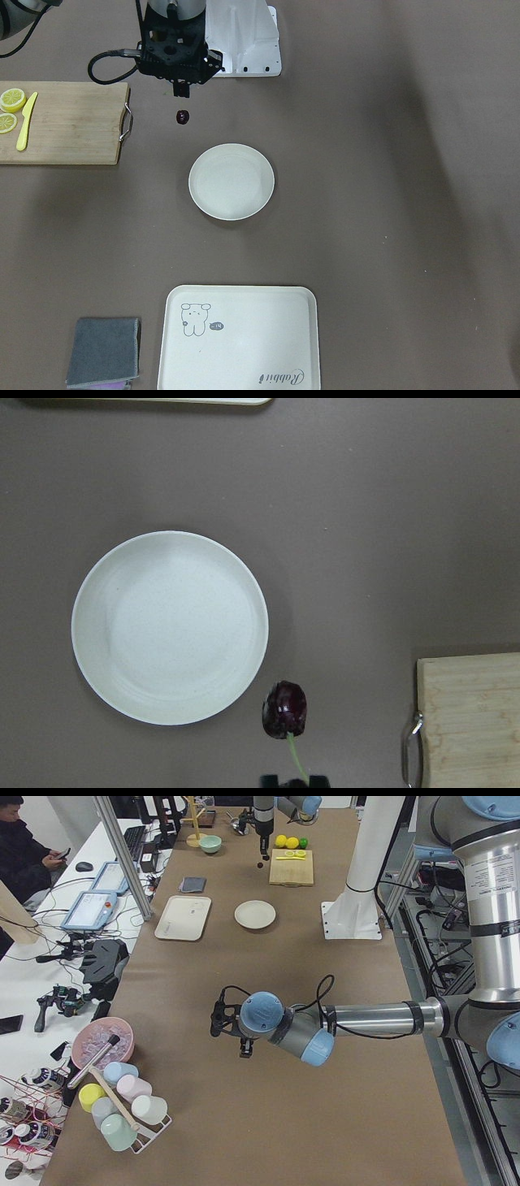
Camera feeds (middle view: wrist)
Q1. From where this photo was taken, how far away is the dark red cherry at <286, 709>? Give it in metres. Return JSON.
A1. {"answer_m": 0.184}

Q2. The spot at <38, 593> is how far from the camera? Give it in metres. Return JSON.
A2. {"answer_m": 0.400}

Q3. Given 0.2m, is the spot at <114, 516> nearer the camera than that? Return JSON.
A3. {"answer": false}

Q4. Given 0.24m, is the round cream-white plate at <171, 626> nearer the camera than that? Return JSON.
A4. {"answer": false}

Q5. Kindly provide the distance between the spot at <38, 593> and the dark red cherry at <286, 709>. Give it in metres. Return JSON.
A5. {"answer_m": 0.334}

